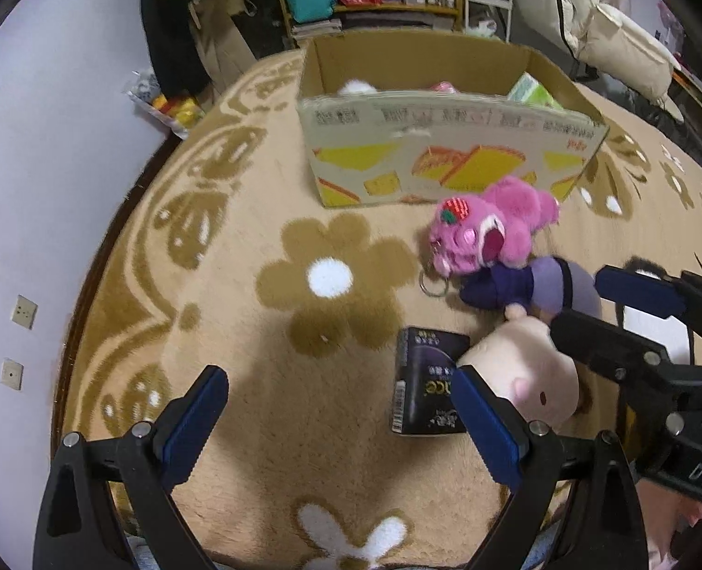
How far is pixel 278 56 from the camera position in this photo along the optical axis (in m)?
0.48

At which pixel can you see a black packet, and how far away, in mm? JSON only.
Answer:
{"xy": [430, 380], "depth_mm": 153}

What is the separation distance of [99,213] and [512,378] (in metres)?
1.22

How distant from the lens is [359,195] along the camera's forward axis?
225 millimetres

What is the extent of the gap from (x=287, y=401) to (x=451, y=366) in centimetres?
10.5

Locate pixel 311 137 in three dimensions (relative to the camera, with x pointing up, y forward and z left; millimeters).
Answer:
(95, 166, 25)

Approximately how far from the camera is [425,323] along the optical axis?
7.45 inches

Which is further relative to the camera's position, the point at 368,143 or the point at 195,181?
the point at 195,181

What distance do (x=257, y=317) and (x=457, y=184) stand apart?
0.19 meters

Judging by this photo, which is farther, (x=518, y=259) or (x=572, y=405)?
(x=518, y=259)

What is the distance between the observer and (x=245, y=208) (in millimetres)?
247

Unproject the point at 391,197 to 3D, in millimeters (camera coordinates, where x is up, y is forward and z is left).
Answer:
(72, 229, -34)

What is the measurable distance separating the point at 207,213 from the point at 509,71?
1.198 ft

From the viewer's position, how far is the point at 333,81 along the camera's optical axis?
24.6cm

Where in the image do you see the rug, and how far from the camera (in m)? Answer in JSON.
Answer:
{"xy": [250, 273], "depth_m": 0.215}

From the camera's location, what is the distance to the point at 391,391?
171mm

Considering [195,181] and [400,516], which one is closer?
[400,516]

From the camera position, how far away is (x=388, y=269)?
21.0 cm

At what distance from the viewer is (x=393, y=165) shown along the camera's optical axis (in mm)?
194
